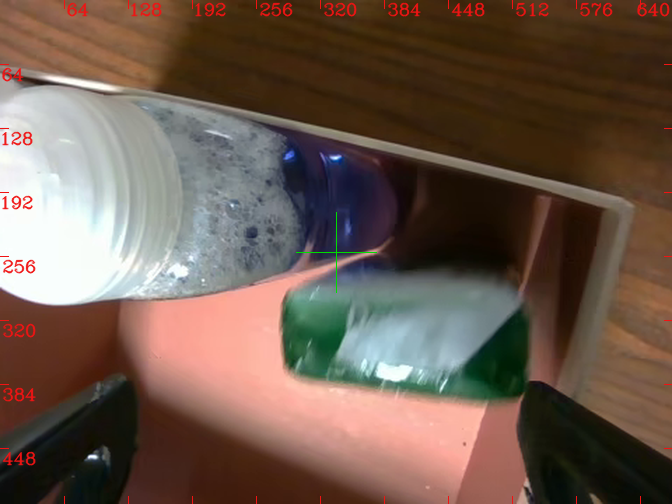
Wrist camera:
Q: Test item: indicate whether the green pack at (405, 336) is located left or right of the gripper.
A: Right.
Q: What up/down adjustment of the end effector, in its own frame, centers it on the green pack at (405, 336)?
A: 13 millimeters up.
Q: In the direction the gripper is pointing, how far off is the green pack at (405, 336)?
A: 11 millimeters.
